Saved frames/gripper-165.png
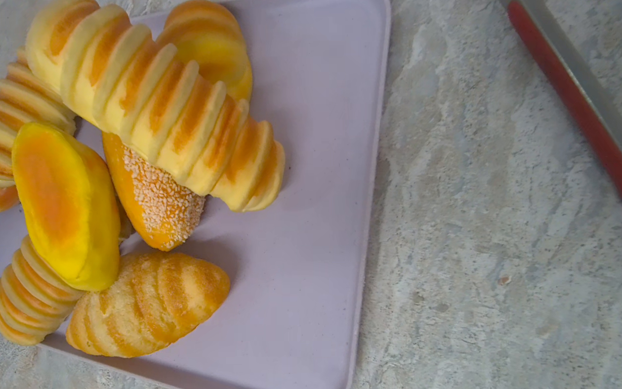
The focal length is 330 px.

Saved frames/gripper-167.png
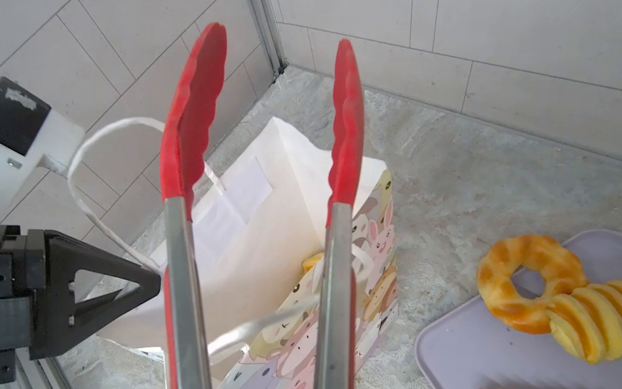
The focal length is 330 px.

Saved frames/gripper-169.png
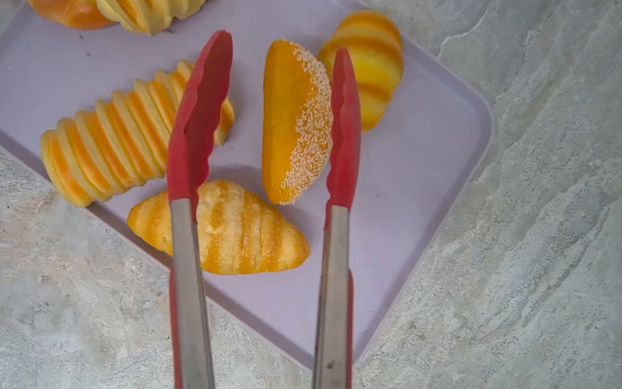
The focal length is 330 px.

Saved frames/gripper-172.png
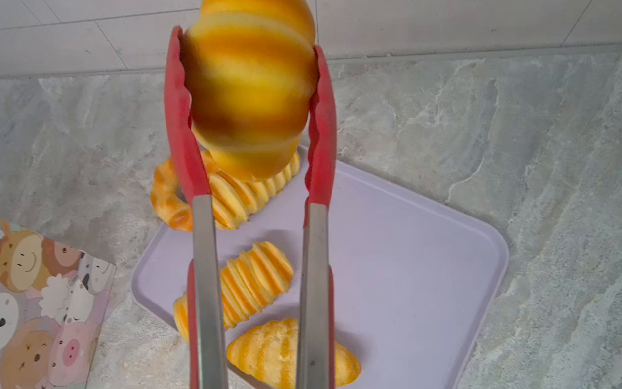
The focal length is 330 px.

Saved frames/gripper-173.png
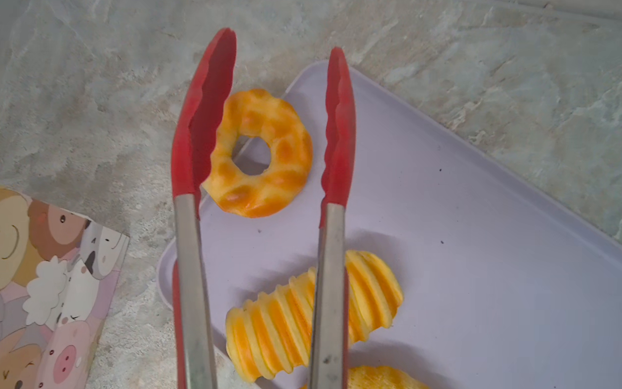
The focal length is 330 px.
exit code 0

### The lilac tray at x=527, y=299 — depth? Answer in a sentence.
From the viewpoint of this photo, the lilac tray at x=527, y=299 is 11.8 inches away.

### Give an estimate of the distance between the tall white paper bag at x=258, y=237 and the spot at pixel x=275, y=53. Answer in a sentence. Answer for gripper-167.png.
The spot at pixel x=275, y=53 lies at a distance from the tall white paper bag at x=258, y=237 of about 22.5 inches.

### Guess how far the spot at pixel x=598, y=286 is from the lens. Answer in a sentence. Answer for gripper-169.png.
The spot at pixel x=598, y=286 has a depth from the camera of 13.3 inches.

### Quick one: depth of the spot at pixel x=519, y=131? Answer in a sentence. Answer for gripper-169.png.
The spot at pixel x=519, y=131 lies at roughly 13.7 inches from the camera.

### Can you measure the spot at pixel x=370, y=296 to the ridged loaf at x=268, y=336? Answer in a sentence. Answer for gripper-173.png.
The actual distance between the spot at pixel x=370, y=296 and the ridged loaf at x=268, y=336 is close to 3.3 inches.

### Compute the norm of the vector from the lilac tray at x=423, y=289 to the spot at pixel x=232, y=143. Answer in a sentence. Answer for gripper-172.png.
The estimated distance from the spot at pixel x=232, y=143 to the lilac tray at x=423, y=289 is 12.2 inches.

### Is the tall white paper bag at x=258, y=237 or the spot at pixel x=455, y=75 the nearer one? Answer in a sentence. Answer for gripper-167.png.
The tall white paper bag at x=258, y=237 and the spot at pixel x=455, y=75 differ in depth, and the closer of them is the tall white paper bag at x=258, y=237.

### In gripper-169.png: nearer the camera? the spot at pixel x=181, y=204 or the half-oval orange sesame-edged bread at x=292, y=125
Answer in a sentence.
Of the spot at pixel x=181, y=204 and the half-oval orange sesame-edged bread at x=292, y=125, nearest the camera position is the spot at pixel x=181, y=204.

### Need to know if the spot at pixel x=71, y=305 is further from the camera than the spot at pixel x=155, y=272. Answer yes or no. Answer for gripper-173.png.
No.

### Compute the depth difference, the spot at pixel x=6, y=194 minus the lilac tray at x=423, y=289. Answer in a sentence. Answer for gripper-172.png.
The extra depth of the spot at pixel x=6, y=194 over the lilac tray at x=423, y=289 is 4.3 inches.

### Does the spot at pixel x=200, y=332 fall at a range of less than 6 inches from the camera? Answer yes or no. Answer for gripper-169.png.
Yes.

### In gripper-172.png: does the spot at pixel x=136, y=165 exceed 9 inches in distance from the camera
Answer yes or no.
Yes.

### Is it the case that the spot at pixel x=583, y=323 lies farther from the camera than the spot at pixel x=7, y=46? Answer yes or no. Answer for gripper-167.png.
No.

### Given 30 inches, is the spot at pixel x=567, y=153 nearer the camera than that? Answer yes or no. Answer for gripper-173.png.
Yes.

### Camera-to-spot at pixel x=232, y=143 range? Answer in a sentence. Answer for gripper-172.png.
The z-distance from the camera to the spot at pixel x=232, y=143 is 5.1 inches.

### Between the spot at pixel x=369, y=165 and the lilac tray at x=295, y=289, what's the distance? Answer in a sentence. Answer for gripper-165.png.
The spot at pixel x=369, y=165 and the lilac tray at x=295, y=289 sit about 3.4 inches from each other.

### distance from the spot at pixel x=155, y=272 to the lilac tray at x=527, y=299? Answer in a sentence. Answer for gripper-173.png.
Measured in 3D, the distance from the spot at pixel x=155, y=272 to the lilac tray at x=527, y=299 is 12.9 inches.

